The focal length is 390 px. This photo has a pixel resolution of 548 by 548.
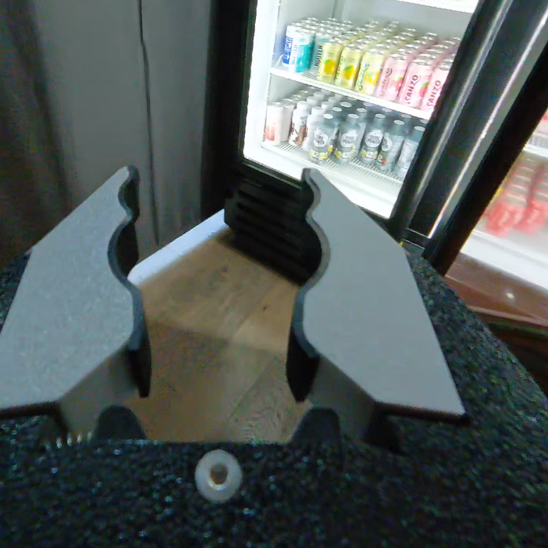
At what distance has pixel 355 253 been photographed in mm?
98

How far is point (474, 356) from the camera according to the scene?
79 mm

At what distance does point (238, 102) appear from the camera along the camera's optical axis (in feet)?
4.098

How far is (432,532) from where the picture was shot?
54 millimetres

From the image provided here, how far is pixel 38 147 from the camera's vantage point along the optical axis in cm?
87.6

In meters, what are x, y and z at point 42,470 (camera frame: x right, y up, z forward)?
(-0.031, -0.025, 0.052)

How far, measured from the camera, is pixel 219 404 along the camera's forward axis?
1287 millimetres

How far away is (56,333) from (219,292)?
151.4cm

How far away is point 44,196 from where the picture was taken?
978 millimetres

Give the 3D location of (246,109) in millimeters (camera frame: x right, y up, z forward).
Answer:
(-102, 583, 1273)

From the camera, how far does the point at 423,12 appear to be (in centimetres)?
129.6

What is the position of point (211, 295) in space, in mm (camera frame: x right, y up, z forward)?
(-267, -69, 1561)

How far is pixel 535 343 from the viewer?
4.083 ft
